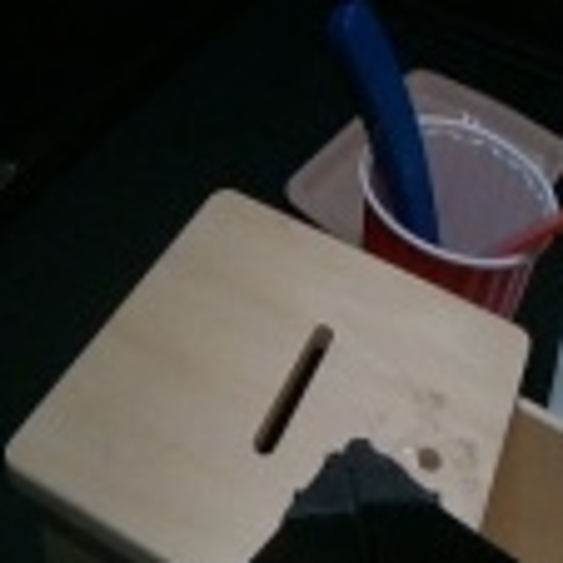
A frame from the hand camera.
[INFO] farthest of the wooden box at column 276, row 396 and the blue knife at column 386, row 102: blue knife
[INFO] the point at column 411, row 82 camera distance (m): 0.64
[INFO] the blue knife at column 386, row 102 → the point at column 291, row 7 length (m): 0.37
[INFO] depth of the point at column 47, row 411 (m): 0.25
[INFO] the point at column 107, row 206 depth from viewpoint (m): 0.50
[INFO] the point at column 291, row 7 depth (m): 0.71
